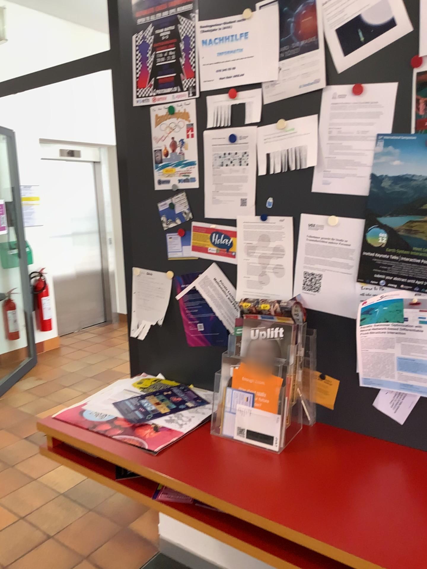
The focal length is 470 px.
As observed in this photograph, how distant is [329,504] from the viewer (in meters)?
1.12

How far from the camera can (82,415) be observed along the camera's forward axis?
160cm

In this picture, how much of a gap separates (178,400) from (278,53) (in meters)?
1.20

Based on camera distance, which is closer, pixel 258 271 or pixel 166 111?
pixel 258 271

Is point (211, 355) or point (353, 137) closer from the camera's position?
point (353, 137)

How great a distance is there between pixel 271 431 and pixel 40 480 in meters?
1.96

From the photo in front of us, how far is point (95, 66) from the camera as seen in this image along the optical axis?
2482 mm

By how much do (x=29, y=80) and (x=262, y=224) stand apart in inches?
80.1

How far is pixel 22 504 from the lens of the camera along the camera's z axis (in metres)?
2.56

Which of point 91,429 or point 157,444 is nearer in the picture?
point 157,444

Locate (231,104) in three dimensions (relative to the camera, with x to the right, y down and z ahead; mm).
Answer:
(61, -571, 1554)

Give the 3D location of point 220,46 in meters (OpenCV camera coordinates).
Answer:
(0.02, -0.76, 1.55)

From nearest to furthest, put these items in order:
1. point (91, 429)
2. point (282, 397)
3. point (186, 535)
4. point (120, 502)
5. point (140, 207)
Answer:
point (282, 397), point (91, 429), point (140, 207), point (186, 535), point (120, 502)

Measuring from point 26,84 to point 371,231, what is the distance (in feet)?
7.84

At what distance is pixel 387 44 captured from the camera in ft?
4.07

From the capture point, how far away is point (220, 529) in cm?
123

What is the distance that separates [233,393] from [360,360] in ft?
1.31

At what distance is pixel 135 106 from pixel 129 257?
584mm

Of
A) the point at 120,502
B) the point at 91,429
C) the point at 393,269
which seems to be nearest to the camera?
the point at 393,269

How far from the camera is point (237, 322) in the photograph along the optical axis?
1580 millimetres

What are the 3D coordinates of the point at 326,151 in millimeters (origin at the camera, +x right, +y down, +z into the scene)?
(336, -374, 1391)

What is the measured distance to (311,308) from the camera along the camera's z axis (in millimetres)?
1508

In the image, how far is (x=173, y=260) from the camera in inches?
71.5
